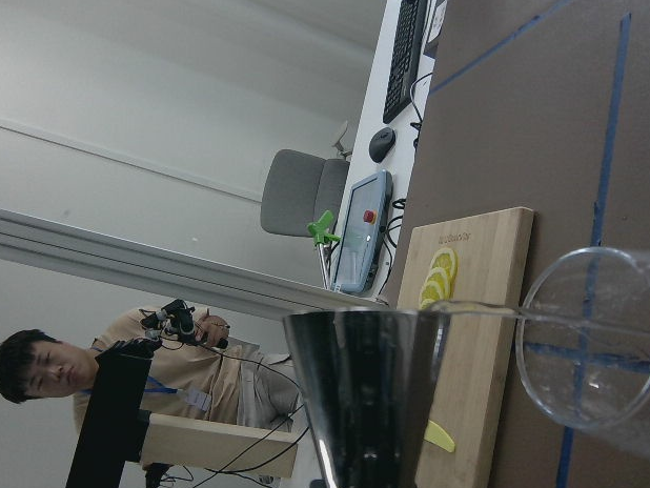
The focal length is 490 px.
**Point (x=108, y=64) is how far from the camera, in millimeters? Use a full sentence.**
The estimated depth of point (x=108, y=64) from the camera is 2550 millimeters.

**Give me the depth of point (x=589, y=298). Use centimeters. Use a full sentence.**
Point (x=589, y=298) appears at a camera distance of 19 centimeters.

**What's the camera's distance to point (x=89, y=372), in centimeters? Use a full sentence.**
From the viewpoint of this photo, point (x=89, y=372) is 154 centimeters away.

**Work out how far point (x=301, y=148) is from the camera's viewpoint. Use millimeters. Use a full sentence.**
The distance between the lens and point (x=301, y=148) is 2820 millimeters.

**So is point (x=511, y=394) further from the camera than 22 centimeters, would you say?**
yes

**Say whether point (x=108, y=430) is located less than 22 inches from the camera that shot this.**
no

